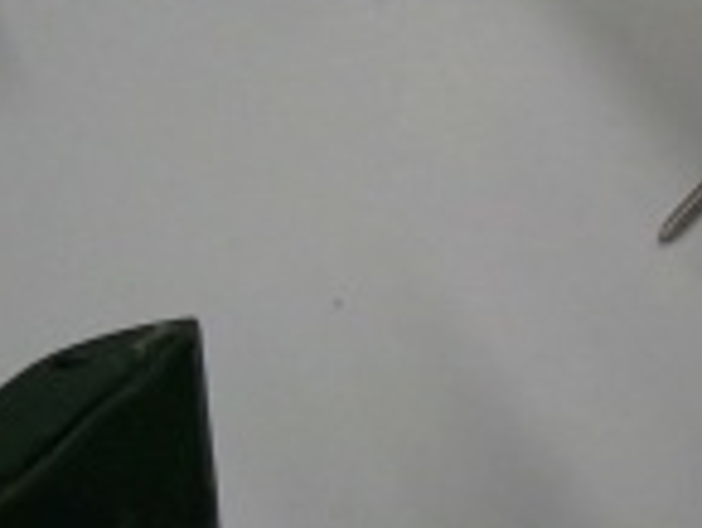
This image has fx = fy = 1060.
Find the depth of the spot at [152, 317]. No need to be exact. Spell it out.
Twenty centimetres

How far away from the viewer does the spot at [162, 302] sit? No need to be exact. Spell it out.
Twenty centimetres

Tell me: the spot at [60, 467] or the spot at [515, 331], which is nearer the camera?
The spot at [60, 467]

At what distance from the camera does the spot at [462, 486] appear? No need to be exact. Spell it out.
Sixteen centimetres

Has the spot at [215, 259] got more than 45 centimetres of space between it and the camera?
Nope

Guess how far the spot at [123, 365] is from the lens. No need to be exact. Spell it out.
Eight centimetres

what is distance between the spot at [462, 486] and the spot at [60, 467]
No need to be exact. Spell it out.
Ten centimetres

